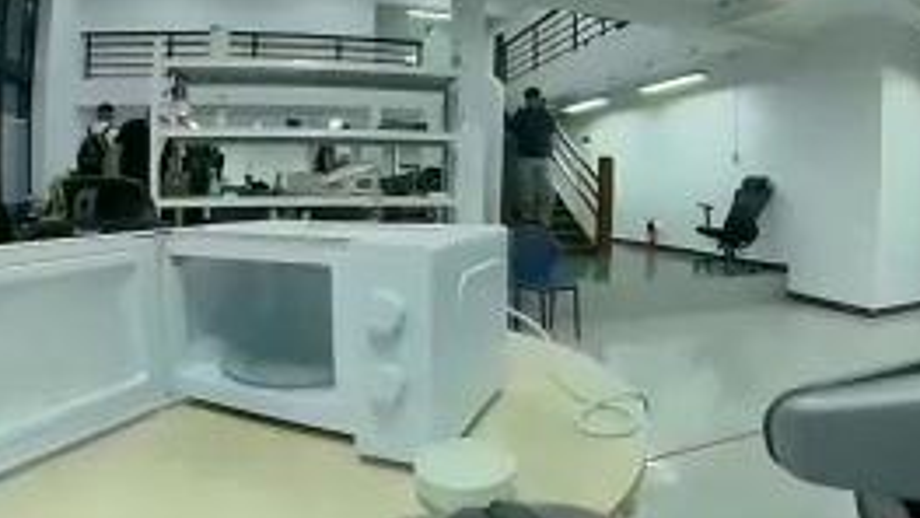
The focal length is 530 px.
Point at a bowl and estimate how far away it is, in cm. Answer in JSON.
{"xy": [463, 474], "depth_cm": 48.8}
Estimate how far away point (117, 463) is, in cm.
52.6
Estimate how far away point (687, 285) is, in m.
4.97
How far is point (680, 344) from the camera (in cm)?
382.7
